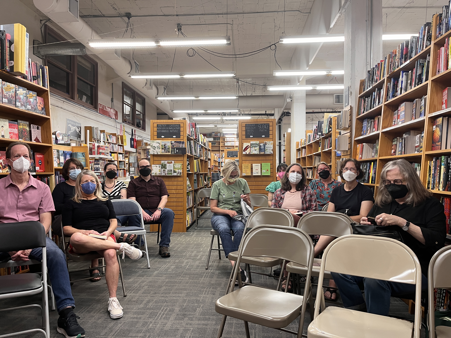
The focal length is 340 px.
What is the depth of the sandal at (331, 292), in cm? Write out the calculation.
Edge pixels: (331, 288), (331, 301)
Physical size ≈ 11.7 cm
Size in pixels = 301 − 288 = 13 px
Distance from the camera = focal length × physical size ÷ size in pixels = 340 × 11.7 ÷ 13 = 306.0 cm
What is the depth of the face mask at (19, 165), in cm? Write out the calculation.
Edge pixels: (12, 161), (27, 169)
Physical size ≈ 12.9 cm
Size in pixels = √((27 − 12)² + (169 − 161)²) = 17 px
Distance from the camera = focal length × physical size ÷ size in pixels = 340 × 12.9 ÷ 17 = 258.0 cm
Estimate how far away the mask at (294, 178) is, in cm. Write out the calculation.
Edge pixels: (288, 177), (302, 177)
Physical size ≈ 14.3 cm
Size in pixels = 302 − 288 = 14 px
Distance from the camera = focal length × physical size ÷ size in pixels = 340 × 14.3 ÷ 14 = 347.3 cm
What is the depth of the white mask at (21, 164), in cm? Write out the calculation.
Edge pixels: (12, 164), (30, 164)
Physical size ≈ 13.6 cm
Size in pixels = 30 − 12 = 18 px
Distance from the camera = focal length × physical size ÷ size in pixels = 340 × 13.6 ÷ 18 = 256.9 cm
